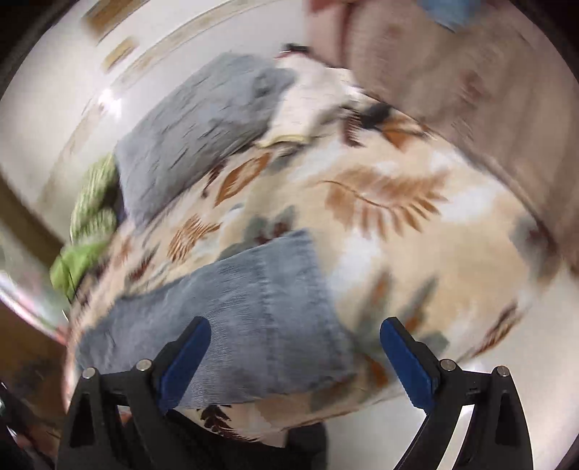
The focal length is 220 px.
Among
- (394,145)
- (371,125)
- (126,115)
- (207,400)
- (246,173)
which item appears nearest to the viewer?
(207,400)

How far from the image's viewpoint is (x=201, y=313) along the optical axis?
0.764ft

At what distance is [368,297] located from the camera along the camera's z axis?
0.656ft

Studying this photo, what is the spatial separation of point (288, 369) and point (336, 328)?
0.173 feet

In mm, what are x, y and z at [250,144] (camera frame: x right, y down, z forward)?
(-114, -295, 531)

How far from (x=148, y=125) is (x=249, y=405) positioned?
0.785 meters

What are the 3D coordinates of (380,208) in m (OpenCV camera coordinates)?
(0.102, -0.056, 0.244)

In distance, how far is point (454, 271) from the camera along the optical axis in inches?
6.73

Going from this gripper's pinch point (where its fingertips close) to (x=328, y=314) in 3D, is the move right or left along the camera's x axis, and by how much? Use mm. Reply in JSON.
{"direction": "right", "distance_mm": 30}

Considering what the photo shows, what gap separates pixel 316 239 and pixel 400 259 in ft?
0.332

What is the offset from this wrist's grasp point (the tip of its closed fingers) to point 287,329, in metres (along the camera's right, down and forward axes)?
(-0.006, 0.029, 0.060)

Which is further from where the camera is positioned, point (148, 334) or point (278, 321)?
point (148, 334)

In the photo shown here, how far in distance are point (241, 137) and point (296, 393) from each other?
551 millimetres

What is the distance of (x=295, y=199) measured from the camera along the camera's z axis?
32.5 centimetres

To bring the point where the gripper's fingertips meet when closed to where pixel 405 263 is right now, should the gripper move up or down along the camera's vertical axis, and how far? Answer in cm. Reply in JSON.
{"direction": "up", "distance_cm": 2.8}

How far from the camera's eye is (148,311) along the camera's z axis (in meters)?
0.283

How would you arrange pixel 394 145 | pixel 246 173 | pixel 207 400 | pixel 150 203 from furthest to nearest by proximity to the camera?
pixel 150 203, pixel 246 173, pixel 394 145, pixel 207 400

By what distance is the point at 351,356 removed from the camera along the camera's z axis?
162 mm

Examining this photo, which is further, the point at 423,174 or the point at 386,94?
the point at 386,94

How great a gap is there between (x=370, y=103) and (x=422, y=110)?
175 mm

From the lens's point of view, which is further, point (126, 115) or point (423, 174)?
point (126, 115)

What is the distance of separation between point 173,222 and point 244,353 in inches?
16.89

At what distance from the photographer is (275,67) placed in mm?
420

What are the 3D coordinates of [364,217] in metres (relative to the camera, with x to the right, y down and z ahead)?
(0.083, -0.044, 0.249)

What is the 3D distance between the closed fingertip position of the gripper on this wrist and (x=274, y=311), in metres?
0.080

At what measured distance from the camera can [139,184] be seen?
0.516 metres

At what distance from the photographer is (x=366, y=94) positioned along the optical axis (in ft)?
1.439
